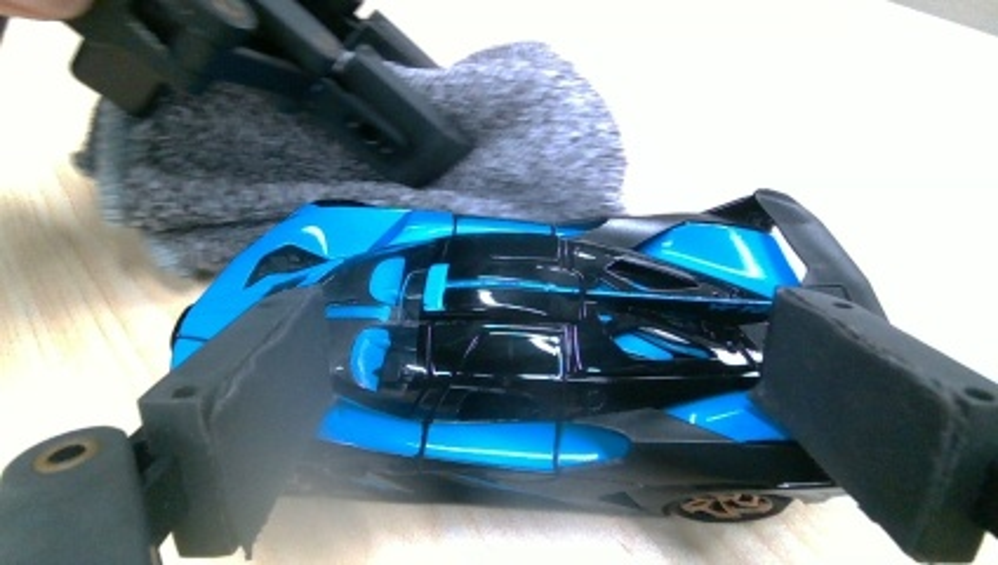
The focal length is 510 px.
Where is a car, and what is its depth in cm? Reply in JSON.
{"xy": [549, 347], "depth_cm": 9.5}
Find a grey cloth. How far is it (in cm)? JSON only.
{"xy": [205, 170], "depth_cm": 13.1}
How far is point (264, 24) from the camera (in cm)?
10.3
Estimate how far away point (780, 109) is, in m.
0.204
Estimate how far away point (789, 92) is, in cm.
21.2
